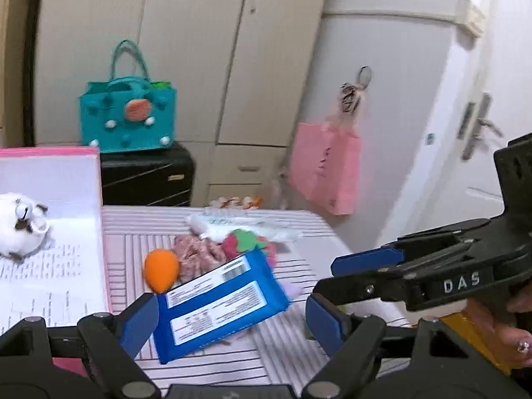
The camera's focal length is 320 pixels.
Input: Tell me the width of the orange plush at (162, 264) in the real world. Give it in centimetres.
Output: I'd say 4.0 centimetres.
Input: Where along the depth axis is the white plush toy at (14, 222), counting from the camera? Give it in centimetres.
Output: Its depth is about 29.9 centimetres.
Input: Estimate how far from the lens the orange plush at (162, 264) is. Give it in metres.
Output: Close to 0.340 metres.
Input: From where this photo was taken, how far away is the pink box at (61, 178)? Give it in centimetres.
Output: 37.4 centimetres or so.
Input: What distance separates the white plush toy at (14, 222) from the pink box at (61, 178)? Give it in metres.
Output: It comes to 0.098 metres.
